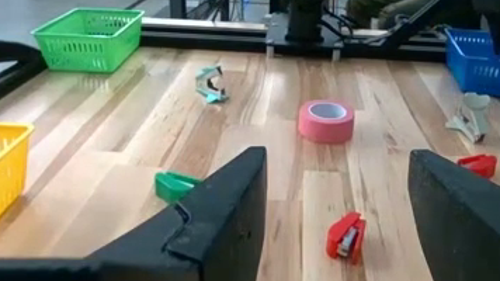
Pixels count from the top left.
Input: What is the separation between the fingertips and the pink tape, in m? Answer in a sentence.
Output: I'd put it at 0.403 m.
